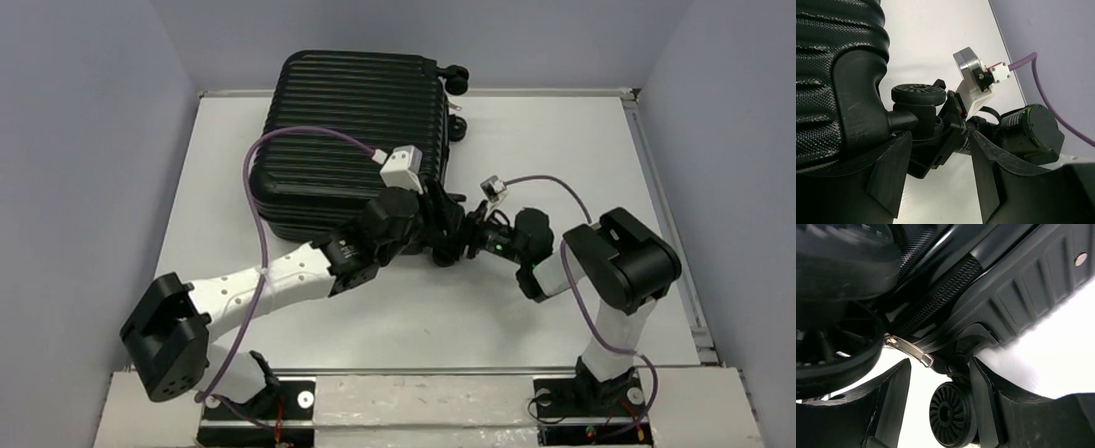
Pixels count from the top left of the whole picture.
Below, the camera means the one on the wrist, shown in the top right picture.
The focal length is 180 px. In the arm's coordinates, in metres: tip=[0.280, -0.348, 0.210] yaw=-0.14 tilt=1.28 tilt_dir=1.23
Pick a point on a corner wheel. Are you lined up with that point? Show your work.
Corner wheel: pixel (918, 93)
Going straight down, the gripper lands at: (925, 141)
Offset right in the image ≈ -0.019 m
Offset up in the image ≈ 0.037 m
Image right, in the arm's axes = (cos(yaw), sin(yaw)) = (cos(-0.14), sin(-0.14)) = (0.990, -0.140)
Image up, in the arm's axes = (-sin(yaw), cos(yaw)) = (0.140, 0.990)
Move = offset right × image right + offset up × image up = -0.019 × (0.990, -0.140) + 0.037 × (0.140, 0.990) = (-0.014, 0.039) m
New position = tip + move = (0.280, -0.348) + (-0.014, 0.039) = (0.266, -0.309) m
Distance to move = √((-0.014)² + 0.039²) = 0.041 m
Lined up (within 0.02 m)? 0.041 ≥ 0.02, so no
